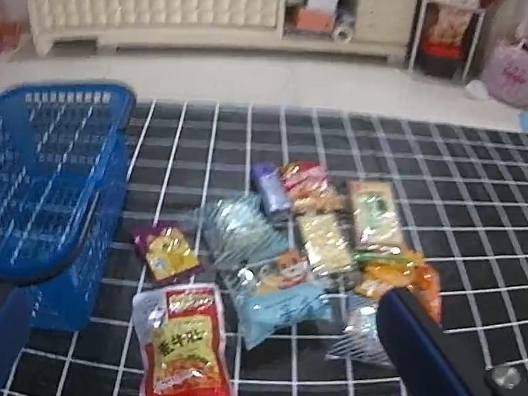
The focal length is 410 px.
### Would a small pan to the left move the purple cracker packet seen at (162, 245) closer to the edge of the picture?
No

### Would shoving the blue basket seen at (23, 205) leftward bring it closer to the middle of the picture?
No

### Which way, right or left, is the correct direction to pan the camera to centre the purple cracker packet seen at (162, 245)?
Left

